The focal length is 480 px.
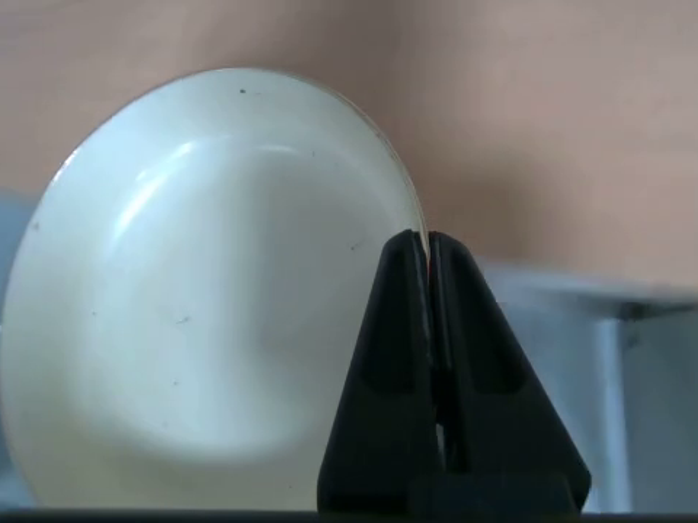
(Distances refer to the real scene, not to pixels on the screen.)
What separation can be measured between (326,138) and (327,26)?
8.4cm

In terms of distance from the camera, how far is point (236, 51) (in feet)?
0.753

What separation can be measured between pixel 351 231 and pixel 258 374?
58 mm

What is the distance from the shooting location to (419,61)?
0.201m

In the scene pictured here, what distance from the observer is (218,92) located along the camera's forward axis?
0.167 m

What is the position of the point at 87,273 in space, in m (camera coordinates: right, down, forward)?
(-0.096, 0.005, 0.185)

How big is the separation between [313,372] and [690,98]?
17.3 cm

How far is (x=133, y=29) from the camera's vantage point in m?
0.248

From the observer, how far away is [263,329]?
6.59 inches

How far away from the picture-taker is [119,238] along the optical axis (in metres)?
0.187

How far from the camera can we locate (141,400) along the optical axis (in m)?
0.175

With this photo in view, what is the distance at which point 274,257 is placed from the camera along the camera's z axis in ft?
0.554

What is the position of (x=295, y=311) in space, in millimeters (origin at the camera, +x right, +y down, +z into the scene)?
(-18, 17, 164)

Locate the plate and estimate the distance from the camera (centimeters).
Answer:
[202,276], 17.7 centimeters

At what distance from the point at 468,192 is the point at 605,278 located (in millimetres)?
60
